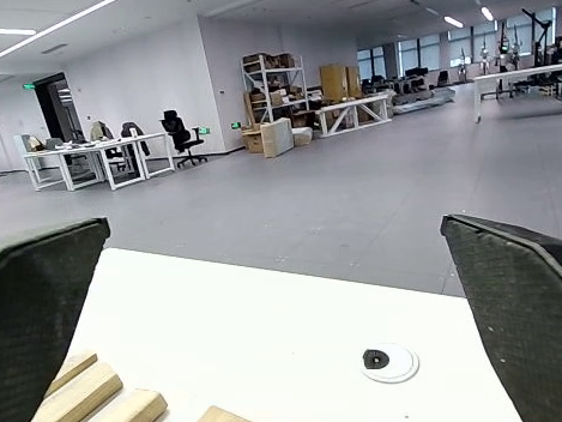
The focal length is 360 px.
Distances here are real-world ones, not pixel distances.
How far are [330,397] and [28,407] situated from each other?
0.31 m

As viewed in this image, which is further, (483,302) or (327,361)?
(327,361)

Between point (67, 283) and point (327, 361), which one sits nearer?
point (67, 283)

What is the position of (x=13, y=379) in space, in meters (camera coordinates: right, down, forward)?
(-0.045, 0.028, 0.060)

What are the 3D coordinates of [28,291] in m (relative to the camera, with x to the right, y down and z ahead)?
(-0.045, 0.014, 0.063)

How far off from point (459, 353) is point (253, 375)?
7.92 inches

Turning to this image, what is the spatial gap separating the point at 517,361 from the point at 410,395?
11.30 inches

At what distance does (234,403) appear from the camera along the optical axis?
343mm

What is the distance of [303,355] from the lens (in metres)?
0.39

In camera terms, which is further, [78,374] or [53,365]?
[78,374]

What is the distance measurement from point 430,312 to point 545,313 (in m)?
0.39

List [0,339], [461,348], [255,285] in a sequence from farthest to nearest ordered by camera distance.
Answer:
[255,285] > [461,348] > [0,339]

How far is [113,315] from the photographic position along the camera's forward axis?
21.22 inches

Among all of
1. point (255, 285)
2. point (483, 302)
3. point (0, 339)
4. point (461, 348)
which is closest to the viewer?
point (0, 339)

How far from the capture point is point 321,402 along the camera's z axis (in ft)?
1.08

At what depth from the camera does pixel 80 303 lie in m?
0.08

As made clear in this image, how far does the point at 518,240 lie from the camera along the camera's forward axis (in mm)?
70

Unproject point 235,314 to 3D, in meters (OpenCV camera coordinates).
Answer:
(-0.061, 0.138, 0.482)

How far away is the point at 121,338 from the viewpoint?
47.7 cm

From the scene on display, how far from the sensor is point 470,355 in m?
0.35

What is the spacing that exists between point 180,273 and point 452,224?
593 millimetres

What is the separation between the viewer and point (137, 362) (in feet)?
1.40

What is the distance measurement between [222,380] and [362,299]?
198 millimetres
